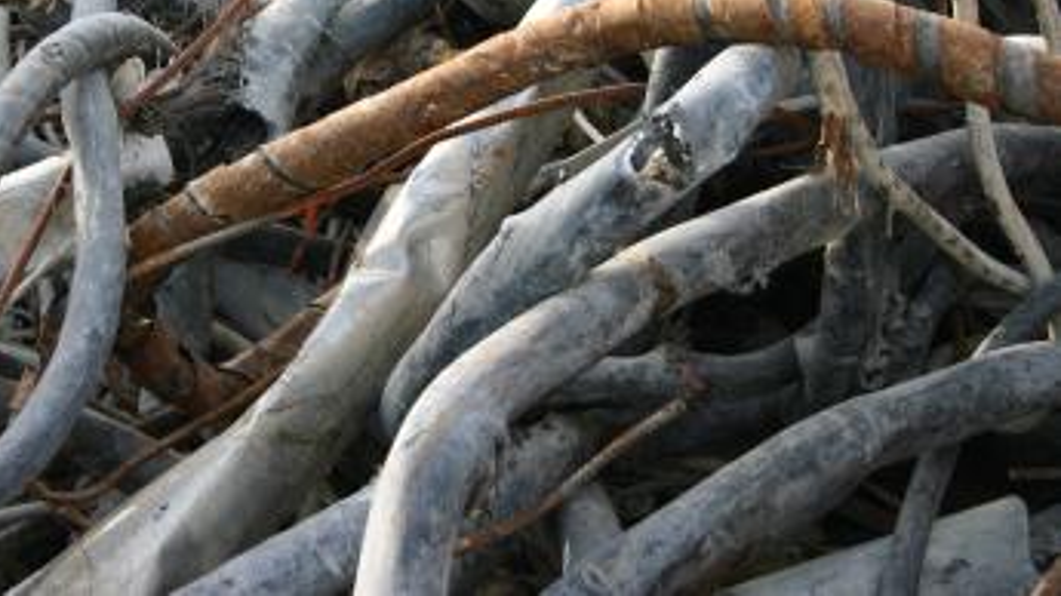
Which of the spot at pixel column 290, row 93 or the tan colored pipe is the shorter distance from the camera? tan colored pipe
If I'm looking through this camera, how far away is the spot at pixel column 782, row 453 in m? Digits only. 2.82
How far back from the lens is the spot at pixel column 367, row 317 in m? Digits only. 2.99
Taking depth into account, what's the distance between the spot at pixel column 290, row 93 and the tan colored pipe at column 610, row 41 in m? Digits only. 0.71
